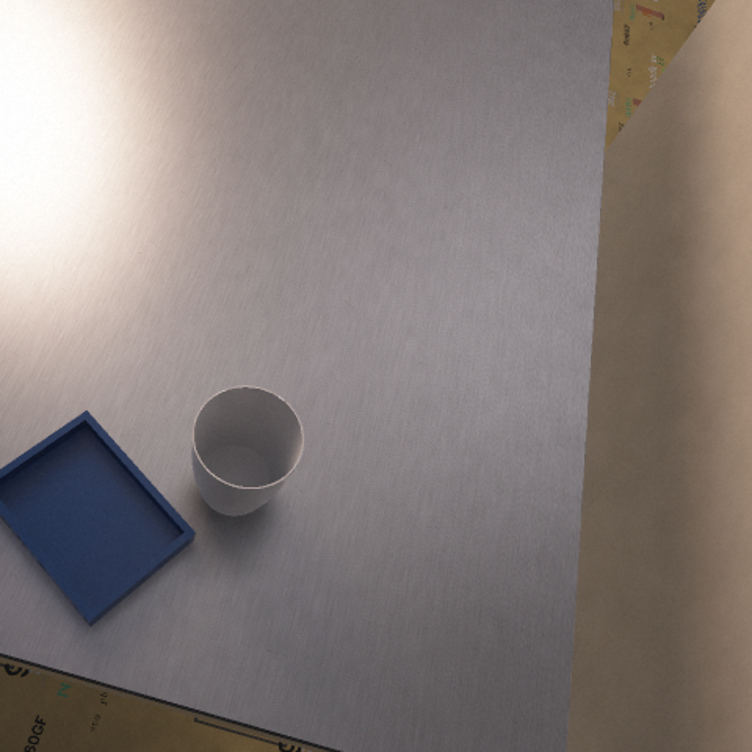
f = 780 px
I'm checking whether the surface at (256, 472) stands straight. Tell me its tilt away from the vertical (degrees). 90 degrees
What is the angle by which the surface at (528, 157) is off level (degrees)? 0 degrees
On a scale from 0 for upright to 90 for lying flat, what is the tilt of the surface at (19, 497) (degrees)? 90 degrees
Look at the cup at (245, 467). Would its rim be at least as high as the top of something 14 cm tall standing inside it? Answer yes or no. no
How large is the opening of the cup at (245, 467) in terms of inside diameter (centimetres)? 7 cm
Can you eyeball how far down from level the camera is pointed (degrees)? 57 degrees
